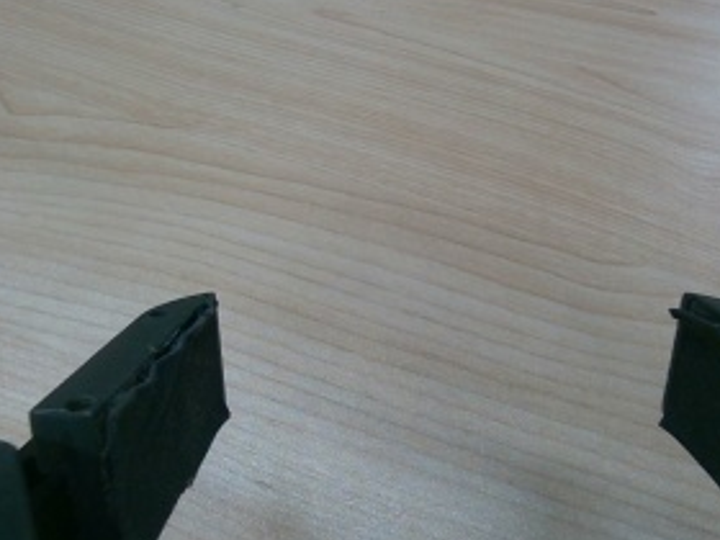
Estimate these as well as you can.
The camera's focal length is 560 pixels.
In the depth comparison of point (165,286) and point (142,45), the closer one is point (165,286).
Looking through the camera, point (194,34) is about 0.241 metres away.
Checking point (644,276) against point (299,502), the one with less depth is point (299,502).
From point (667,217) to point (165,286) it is 0.155 metres.
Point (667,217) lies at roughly 0.173 metres from the camera.
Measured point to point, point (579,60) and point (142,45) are 0.179 metres apart.
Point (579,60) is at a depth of 0.225 metres.
